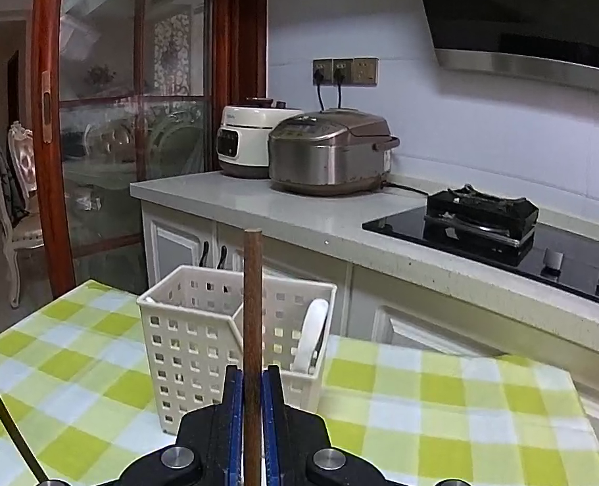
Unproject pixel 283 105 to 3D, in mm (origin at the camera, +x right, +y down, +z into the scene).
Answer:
(-46, -459, 1300)

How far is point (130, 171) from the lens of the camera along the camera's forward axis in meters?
1.32

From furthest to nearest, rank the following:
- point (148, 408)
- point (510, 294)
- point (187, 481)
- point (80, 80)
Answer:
1. point (80, 80)
2. point (510, 294)
3. point (148, 408)
4. point (187, 481)

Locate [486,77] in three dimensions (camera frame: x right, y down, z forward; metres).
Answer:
(0.526, -0.464, 0.975)

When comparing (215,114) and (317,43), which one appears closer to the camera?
(317,43)

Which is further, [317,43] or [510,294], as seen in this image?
[317,43]

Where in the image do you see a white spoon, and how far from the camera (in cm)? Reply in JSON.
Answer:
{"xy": [311, 332], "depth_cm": 33.6}

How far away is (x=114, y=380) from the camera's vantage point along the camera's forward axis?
1.366 ft

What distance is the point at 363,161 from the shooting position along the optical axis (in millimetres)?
1003

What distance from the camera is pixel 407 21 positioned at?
1.08 m

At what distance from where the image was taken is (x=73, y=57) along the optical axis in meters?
1.04

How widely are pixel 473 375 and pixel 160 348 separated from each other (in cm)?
38.4

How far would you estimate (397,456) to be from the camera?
0.34 meters

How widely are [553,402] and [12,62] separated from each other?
19.795 ft

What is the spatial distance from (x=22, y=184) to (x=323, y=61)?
240.9 centimetres

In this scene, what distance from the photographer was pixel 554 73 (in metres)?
0.78

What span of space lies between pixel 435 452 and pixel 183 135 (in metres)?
1.41

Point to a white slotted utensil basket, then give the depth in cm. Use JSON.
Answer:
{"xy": [194, 352], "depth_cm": 30.5}

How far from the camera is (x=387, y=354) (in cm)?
51.5
